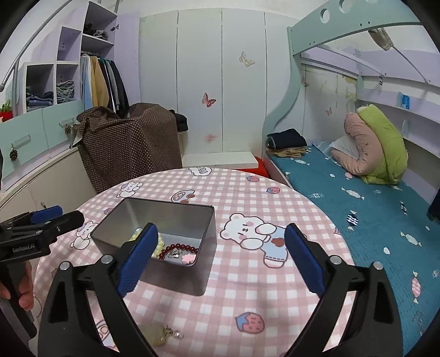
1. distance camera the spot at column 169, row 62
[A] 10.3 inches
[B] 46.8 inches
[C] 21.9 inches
[B]
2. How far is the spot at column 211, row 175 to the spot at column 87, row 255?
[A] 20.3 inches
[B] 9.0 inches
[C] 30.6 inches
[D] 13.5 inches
[D]
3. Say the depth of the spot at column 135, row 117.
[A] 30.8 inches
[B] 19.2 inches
[A]
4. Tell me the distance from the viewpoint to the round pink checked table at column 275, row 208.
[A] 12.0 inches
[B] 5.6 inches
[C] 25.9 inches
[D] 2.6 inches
[A]
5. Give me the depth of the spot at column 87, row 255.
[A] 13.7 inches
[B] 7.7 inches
[B]
